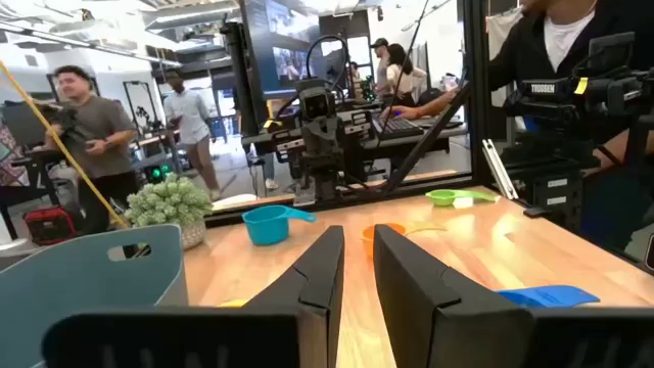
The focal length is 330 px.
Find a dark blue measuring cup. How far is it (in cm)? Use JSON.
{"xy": [267, 219], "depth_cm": 67.7}
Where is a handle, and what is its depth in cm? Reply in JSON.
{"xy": [293, 214], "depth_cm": 62.7}
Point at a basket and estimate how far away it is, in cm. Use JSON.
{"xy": [66, 281], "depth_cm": 43.1}
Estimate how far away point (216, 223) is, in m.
0.778
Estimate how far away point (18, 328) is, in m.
0.368
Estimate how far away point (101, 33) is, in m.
4.260
